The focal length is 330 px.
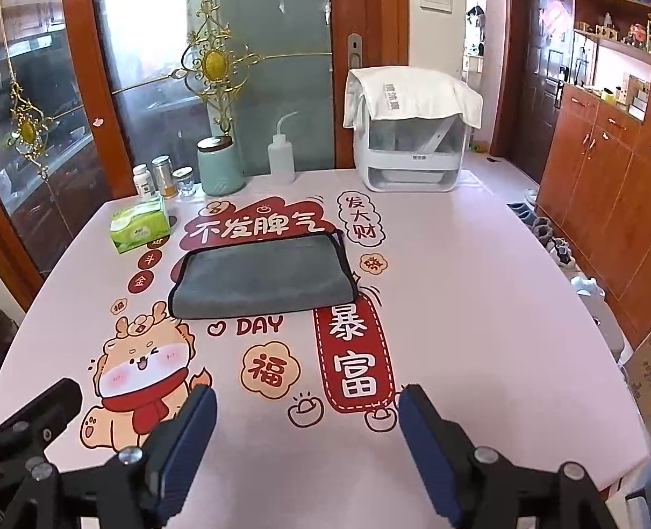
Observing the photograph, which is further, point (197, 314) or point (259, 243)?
point (259, 243)

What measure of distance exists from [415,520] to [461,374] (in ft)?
0.684

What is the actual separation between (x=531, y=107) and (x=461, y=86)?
9.099 feet

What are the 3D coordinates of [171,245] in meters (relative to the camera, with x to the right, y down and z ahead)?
(-0.330, -0.047, 0.654)

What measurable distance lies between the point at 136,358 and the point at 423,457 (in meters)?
0.476

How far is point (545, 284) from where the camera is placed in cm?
54.5

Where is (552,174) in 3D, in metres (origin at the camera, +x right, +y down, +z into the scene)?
(1.606, -0.680, 1.872)

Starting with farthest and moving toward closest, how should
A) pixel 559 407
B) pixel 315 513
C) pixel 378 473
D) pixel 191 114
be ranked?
pixel 191 114, pixel 559 407, pixel 378 473, pixel 315 513

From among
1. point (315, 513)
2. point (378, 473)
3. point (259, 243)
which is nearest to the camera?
point (315, 513)

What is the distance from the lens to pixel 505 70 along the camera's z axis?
247.6 centimetres

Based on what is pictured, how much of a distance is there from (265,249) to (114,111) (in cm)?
63.0

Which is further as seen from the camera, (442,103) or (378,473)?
(442,103)

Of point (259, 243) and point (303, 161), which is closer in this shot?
point (259, 243)

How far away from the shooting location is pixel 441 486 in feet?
0.250

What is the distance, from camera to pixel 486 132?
10.154ft

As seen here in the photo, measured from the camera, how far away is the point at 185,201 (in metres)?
0.800

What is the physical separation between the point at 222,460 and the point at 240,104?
32.41 inches

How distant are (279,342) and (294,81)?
0.677 meters

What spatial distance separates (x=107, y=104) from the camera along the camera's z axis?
0.684m

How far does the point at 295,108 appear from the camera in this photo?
82.4cm

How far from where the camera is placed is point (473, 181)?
2.831ft

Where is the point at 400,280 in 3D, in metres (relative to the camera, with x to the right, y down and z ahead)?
(0.128, 0.027, 0.555)

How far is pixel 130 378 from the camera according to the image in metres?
0.406
